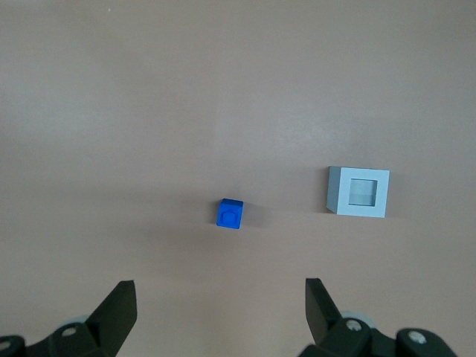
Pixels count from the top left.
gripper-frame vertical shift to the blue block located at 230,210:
5.9 cm down
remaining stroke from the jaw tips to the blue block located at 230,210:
40.2 cm
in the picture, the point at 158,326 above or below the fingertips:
below
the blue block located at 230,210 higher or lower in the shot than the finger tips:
higher
